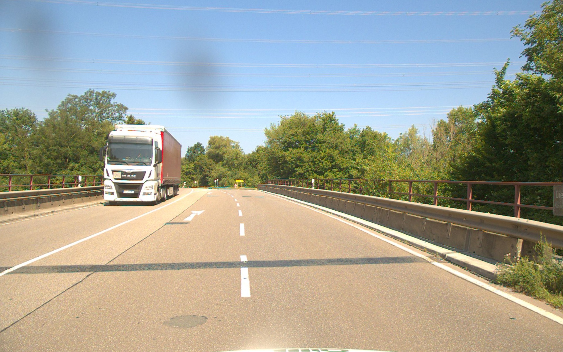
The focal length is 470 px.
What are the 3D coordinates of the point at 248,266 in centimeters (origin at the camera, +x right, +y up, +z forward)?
(-63, -149, 795)

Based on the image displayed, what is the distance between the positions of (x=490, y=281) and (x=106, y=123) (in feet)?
237

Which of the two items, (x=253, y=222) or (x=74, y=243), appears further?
(x=253, y=222)

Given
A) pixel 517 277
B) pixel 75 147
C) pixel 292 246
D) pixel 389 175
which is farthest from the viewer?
pixel 75 147

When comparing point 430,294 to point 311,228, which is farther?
point 311,228

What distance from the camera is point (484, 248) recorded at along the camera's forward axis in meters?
8.35

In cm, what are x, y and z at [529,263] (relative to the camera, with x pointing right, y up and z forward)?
(339, -120, 658)

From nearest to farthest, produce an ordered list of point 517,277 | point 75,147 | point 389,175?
1. point 517,277
2. point 389,175
3. point 75,147

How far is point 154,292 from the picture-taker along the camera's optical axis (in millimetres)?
6114

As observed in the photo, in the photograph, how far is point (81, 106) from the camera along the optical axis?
2347 inches

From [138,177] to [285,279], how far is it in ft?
60.8

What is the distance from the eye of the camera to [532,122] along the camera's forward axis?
41.4 ft

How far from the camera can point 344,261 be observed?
8.39m

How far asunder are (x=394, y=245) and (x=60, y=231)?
28.3 feet

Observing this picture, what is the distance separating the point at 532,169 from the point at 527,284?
7.15 m

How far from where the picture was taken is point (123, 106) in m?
61.3

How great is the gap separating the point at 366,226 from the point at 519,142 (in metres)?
4.82

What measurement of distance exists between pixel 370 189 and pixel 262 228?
5807mm

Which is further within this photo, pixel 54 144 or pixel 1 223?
pixel 54 144

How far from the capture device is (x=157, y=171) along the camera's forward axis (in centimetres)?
2420

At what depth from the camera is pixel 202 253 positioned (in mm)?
9138

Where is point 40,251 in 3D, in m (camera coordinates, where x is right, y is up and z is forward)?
(-4.83, -1.46, 9.31)

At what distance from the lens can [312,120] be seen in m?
65.6
